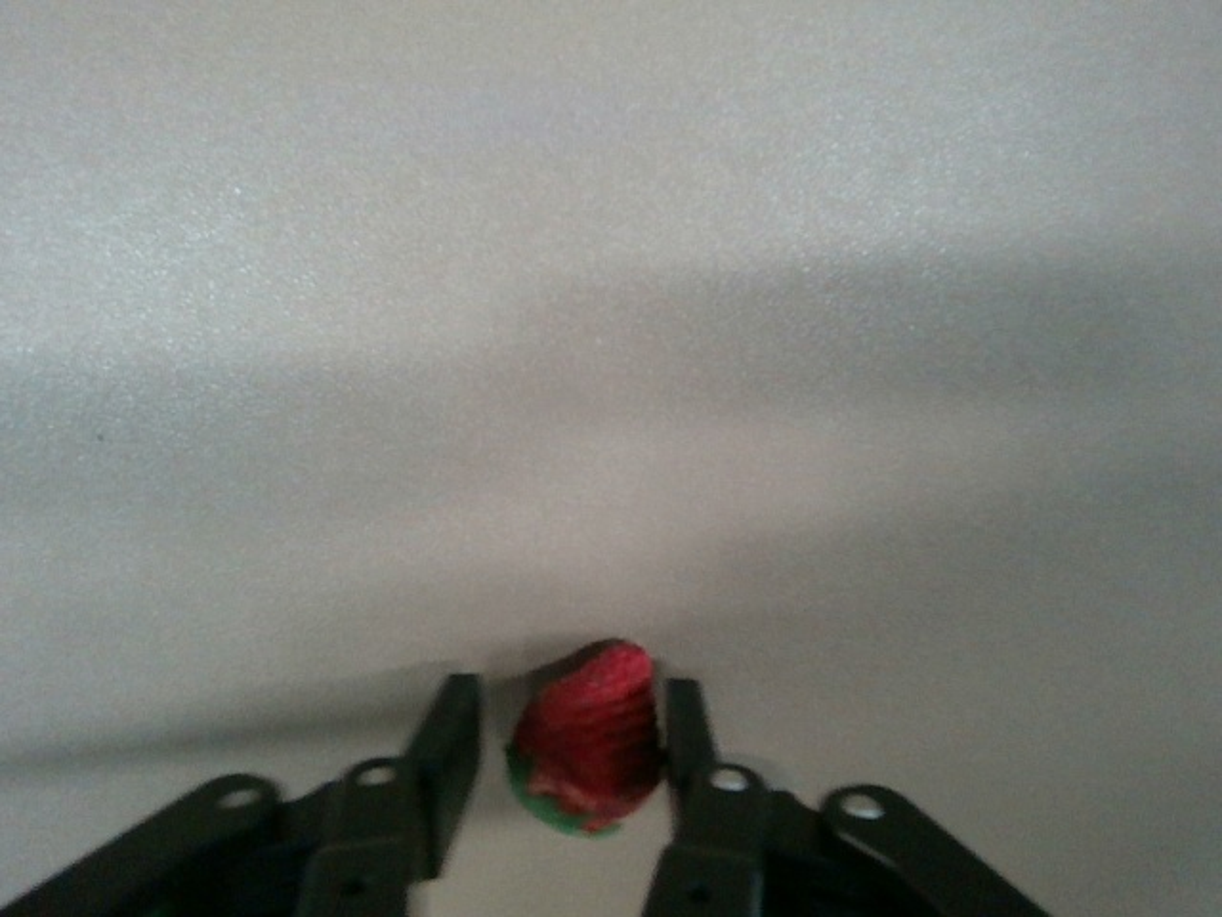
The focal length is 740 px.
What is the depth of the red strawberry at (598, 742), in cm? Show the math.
Physical span ≈ 3.0 cm
Edges: (527, 789), (654, 707)
Span in the image = √((654 − 527)² + (789 − 707)²) = 151 px
Depth = focal length × physical span ÷ span in the image = 740 × 3.0 ÷ 151 = 14.7 cm
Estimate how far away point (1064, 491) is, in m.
0.162
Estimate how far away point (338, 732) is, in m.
0.162
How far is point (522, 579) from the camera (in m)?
0.158
